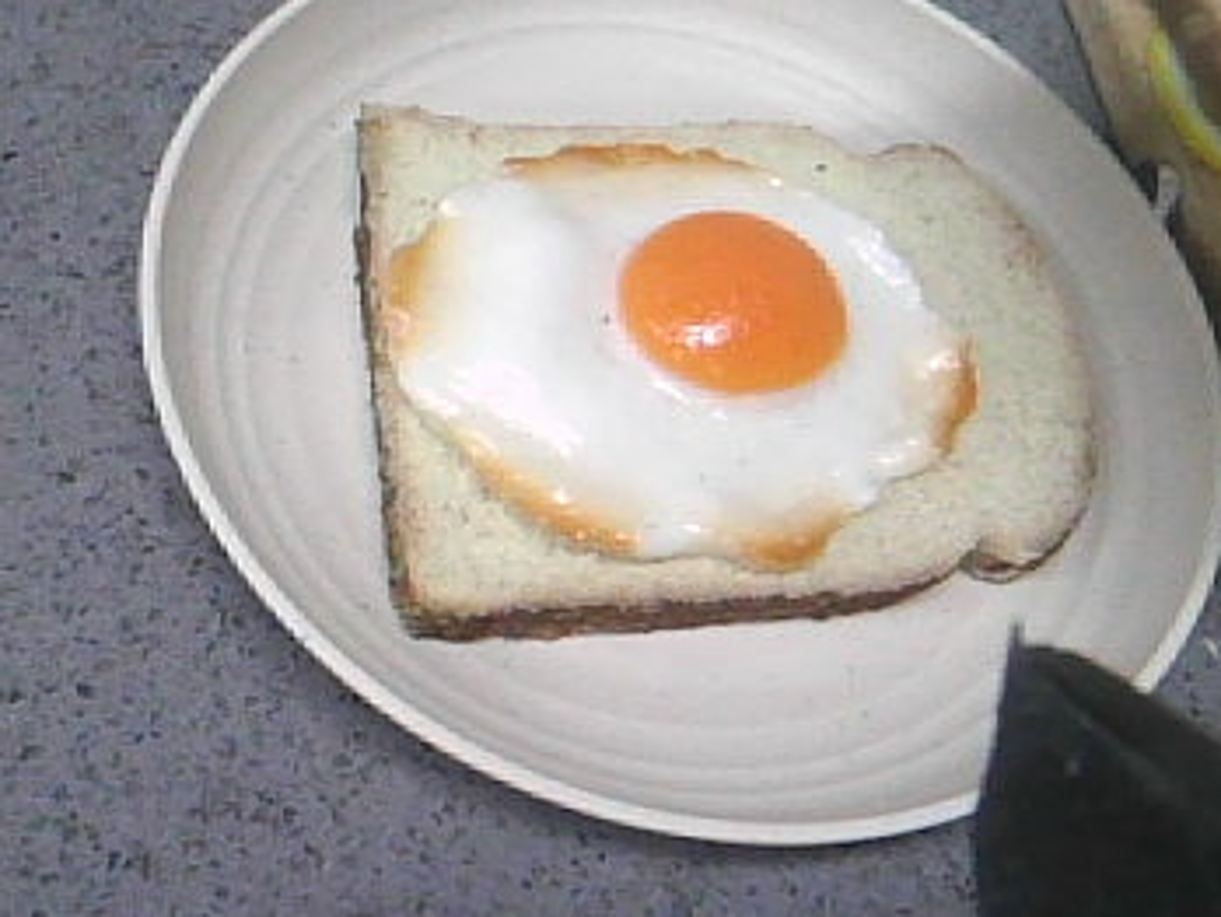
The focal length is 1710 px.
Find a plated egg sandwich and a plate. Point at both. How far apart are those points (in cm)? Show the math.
Plated egg sandwich: at (694, 362), depth ≈ 30.3 cm
Plate: at (271, 302), depth ≈ 32.3 cm
Offset across the image ≈ 7.8 cm
Depth offset = 32.3 - 30.3 = 2.0 cm
Total distance = sqrt(offset across the image^2 + depth offset^2) = sqrt(7.8^2 + 2.0^2) = 8.1 cm
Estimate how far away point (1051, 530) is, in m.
0.309
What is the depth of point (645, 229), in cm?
31.8
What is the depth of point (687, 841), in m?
0.283
